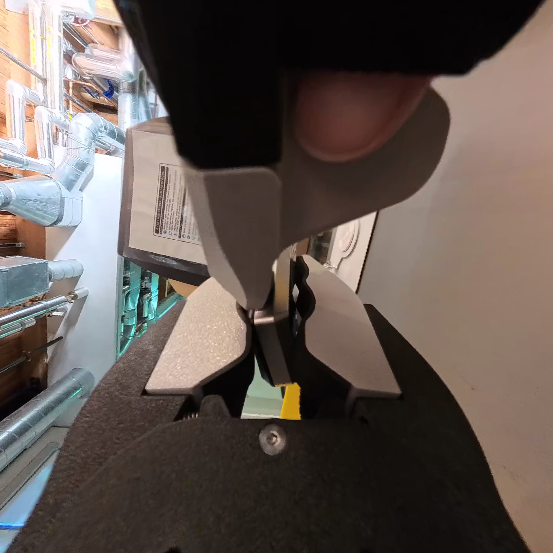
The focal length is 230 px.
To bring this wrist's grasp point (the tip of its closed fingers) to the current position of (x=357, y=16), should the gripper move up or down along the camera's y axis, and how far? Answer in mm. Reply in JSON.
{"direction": "up", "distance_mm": 22}

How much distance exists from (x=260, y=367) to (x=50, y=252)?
350.6 centimetres

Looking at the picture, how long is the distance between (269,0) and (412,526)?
0.078m

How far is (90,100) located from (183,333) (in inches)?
181.21

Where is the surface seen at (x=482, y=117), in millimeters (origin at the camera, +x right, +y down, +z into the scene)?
(188, -145, 211)

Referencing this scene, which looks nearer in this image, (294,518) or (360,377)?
(294,518)

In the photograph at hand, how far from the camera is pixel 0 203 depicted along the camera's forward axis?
1.777 metres

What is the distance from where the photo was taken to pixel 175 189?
410 mm

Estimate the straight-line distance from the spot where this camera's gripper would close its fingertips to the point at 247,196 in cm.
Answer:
10.4

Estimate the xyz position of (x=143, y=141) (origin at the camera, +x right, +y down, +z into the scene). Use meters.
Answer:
(-0.233, -0.235, 0.405)

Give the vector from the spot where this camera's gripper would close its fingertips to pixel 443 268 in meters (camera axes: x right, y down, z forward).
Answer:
(0.164, 0.001, 0.082)

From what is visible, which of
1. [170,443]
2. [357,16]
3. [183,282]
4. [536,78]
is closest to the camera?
[357,16]

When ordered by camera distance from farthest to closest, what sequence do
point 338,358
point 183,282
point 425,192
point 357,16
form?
point 183,282 > point 425,192 > point 338,358 > point 357,16

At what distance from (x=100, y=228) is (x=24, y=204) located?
2.119 feet

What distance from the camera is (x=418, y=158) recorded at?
5.2 centimetres

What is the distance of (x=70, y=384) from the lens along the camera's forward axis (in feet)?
8.636

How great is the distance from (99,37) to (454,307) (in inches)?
159.73

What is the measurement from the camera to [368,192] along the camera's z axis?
0.054 m

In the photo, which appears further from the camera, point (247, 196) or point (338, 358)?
point (338, 358)

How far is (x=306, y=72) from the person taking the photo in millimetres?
33

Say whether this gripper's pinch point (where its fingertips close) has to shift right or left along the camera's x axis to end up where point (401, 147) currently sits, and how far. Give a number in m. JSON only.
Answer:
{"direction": "right", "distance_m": 0.028}

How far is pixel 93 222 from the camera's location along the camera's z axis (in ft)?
8.303

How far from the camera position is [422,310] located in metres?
0.243

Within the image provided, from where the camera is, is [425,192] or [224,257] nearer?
[224,257]

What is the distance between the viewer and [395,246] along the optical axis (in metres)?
0.310

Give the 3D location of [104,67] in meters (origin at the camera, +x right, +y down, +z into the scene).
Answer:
(-1.797, -2.192, 2.431)

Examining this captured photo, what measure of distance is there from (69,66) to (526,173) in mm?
4112
